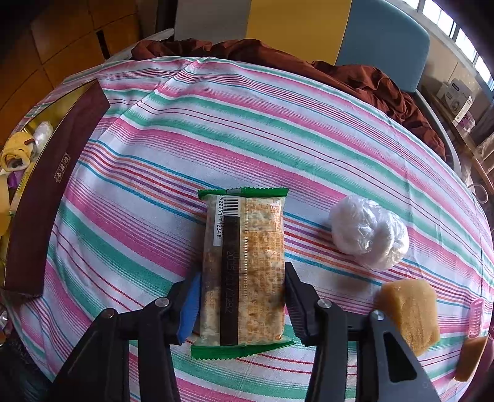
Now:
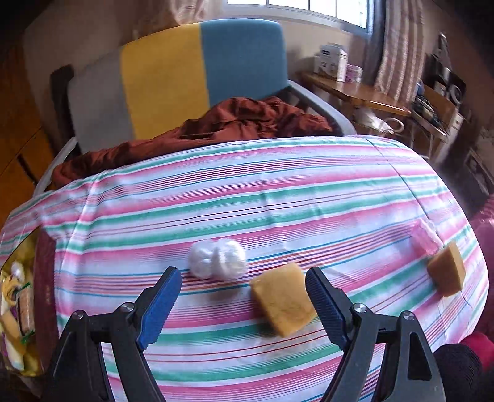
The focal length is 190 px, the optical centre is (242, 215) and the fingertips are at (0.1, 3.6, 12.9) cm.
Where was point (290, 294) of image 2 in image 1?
[423, 320]
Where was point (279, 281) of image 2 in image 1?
[418, 300]
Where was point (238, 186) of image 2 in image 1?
[386, 157]
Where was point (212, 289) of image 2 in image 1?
[341, 270]
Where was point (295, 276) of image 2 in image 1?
[431, 300]
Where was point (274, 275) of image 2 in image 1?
[416, 290]
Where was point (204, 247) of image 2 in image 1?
[370, 211]
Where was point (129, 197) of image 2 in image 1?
[247, 91]
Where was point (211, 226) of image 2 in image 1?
[356, 183]
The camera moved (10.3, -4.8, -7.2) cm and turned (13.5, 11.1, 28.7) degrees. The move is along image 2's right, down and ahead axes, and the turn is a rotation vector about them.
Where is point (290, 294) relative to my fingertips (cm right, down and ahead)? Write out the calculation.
In image 1: (423, 320)
Lens distortion: too large to triangulate
Depth by eye ≈ 16.6 cm
Right of the camera ≈ 4.6 cm
Down from the camera ≈ 7.5 cm
From the fingertips = (right, down, depth) - fingertips = (4.6, 7.5, 16.6) - (0.1, 3.6, 12.9) = (4.5, 3.9, 3.7) cm
Would the fingertips close on that exact spot? no
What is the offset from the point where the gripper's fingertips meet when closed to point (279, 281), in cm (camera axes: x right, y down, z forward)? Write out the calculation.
In image 1: (418, 300)
Lens distortion: too large to triangulate
Depth by eye ≈ 17.8 cm
Right of the camera ≈ 3.6 cm
Down from the camera ≈ 6.5 cm
From the fingertips = (right, down, depth) - fingertips = (3.6, 6.5, 17.8) - (0.1, 3.6, 12.9) = (3.5, 2.9, 4.9) cm
Would the fingertips close on that exact spot? no
